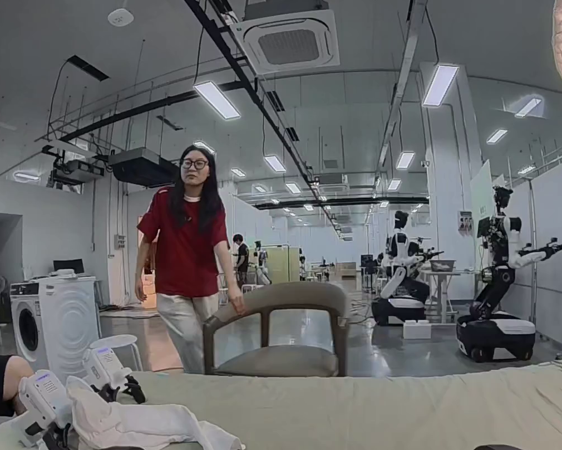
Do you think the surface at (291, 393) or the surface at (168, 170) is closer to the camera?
the surface at (291, 393)
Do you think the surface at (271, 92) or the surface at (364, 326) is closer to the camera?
the surface at (364, 326)
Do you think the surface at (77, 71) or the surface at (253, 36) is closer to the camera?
the surface at (253, 36)
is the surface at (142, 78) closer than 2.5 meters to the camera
nope
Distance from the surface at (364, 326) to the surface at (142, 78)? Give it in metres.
6.1 meters
